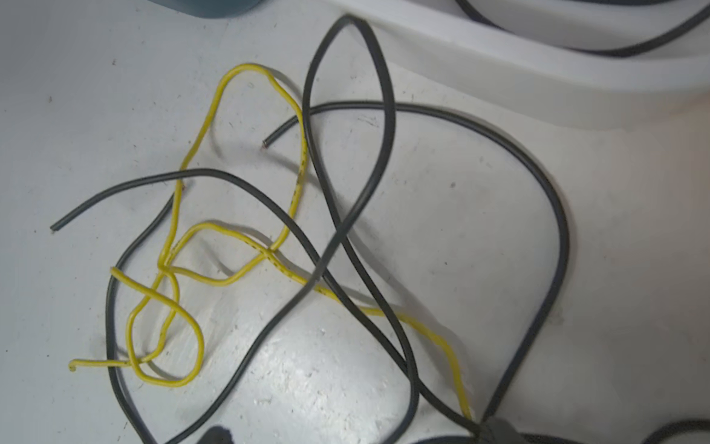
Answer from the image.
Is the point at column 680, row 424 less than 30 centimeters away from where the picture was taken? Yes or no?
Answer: Yes.
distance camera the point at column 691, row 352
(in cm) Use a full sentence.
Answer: The depth of the point at column 691, row 352 is 13.0 centimeters.
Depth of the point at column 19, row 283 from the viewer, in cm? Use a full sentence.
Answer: The z-distance from the camera to the point at column 19, row 283 is 22.8 centimeters.
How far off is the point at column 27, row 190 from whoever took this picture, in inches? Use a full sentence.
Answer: The distance between the lens and the point at column 27, row 190 is 9.2 inches.
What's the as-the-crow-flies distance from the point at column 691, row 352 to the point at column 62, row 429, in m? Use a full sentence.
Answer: The direct distance between the point at column 691, row 352 and the point at column 62, row 429 works out to 0.275 meters.
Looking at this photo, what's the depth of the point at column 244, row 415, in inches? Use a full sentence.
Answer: Along the camera's viewing axis, the point at column 244, row 415 is 6.9 inches out.
